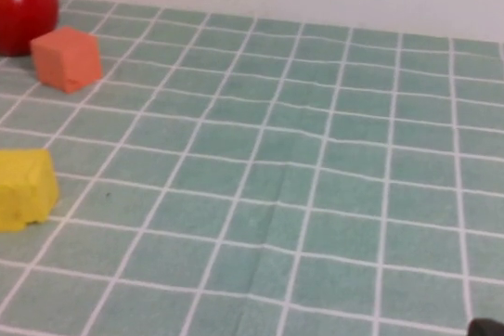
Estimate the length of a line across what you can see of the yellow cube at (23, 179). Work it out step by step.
Real size ≈ 4.7 cm
Opposite edges: (23, 149), (23, 227)
Size in the image = 227 - 149 = 78 px
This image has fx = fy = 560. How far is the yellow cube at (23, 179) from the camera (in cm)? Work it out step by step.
Depth = focal length · real size / size in the image = 560 · 4.7 / 78 = 33.7 cm
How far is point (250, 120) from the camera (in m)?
0.45
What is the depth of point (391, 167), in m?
0.41
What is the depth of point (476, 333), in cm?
10.7
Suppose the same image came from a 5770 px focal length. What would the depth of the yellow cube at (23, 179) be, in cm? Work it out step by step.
Depth = focal length · real size / size in the image = 5770 · 4.7 / 78 = 347.7 cm
